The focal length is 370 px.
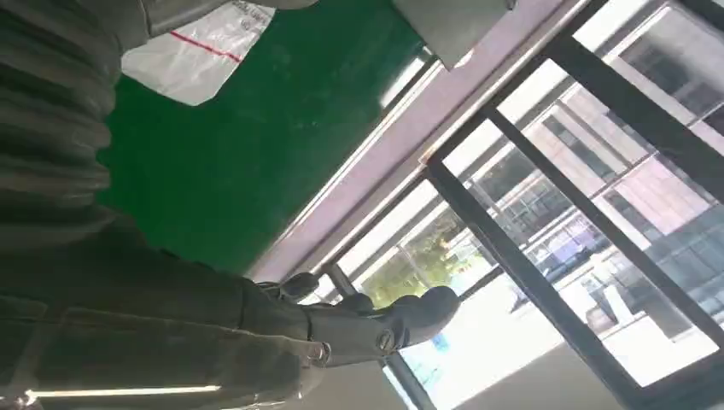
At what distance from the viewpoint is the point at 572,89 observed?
246.0 centimetres

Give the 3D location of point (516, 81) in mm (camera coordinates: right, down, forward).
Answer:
(1091, -892, 2598)

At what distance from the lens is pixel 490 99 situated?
8.758 ft

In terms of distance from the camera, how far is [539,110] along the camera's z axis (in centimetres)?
253.7

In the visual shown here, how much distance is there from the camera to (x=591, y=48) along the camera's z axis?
2404 millimetres

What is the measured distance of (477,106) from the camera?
262.3 centimetres

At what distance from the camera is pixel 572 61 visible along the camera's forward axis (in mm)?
2443

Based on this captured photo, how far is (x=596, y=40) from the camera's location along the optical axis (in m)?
2.389

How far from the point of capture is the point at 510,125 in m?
2.595

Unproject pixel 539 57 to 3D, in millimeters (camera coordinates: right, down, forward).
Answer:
(1227, -1043, 2548)

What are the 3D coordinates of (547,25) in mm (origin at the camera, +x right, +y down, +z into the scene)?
(1198, -1182, 2370)

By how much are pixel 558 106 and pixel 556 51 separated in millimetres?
378

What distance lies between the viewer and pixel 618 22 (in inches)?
92.37
